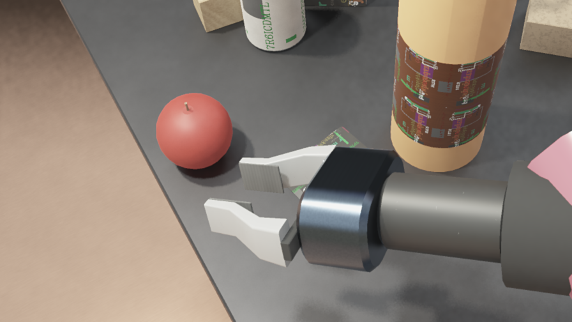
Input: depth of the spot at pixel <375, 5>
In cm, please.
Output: The spot at pixel <375, 5> has a depth from the camera of 82.1 centimetres.
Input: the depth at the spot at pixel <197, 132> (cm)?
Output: The spot at pixel <197, 132> sits 66.8 centimetres from the camera.
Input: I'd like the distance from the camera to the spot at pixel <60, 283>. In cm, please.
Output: From the viewpoint of this photo, the spot at pixel <60, 283> is 154.4 centimetres away.
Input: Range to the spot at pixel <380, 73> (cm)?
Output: The estimated depth of the spot at pixel <380, 73> from the camera is 76.7 centimetres.
